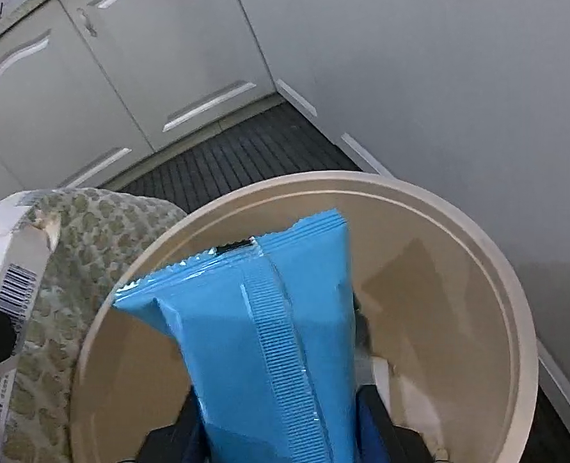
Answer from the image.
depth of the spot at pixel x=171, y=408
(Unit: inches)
Approximately 11.0 in.
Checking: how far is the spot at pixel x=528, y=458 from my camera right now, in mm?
Close to 388 mm.
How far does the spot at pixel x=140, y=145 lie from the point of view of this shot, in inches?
The camera is 49.9 in from the spot at pixel x=140, y=145.
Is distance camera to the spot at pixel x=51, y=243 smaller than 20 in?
yes
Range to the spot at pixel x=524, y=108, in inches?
Depth: 11.8 in.
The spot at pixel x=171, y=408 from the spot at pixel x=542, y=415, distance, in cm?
They're about 48.4 cm apart.
